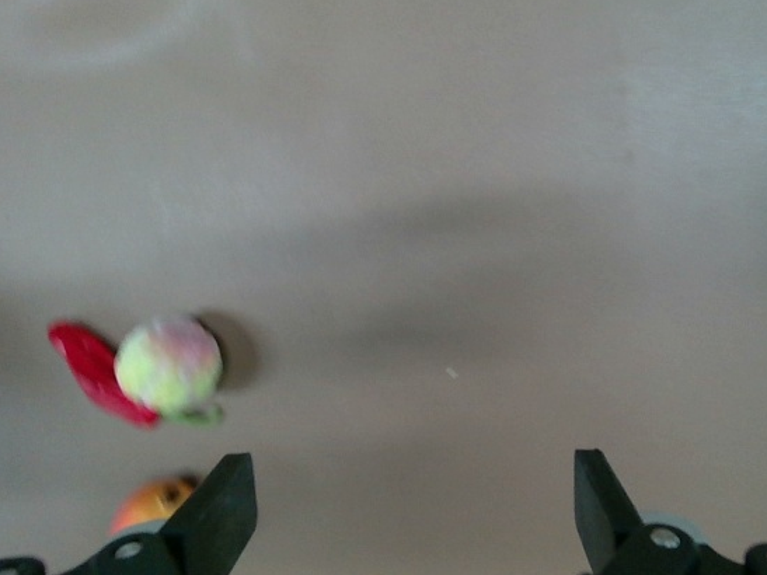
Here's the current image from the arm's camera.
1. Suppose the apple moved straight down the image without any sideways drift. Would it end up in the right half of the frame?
no
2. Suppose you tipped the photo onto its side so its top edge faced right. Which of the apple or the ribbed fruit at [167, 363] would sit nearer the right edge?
the ribbed fruit
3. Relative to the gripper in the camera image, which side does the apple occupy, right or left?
left
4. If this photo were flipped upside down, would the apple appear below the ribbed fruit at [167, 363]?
no
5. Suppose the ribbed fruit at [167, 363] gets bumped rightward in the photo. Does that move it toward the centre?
yes
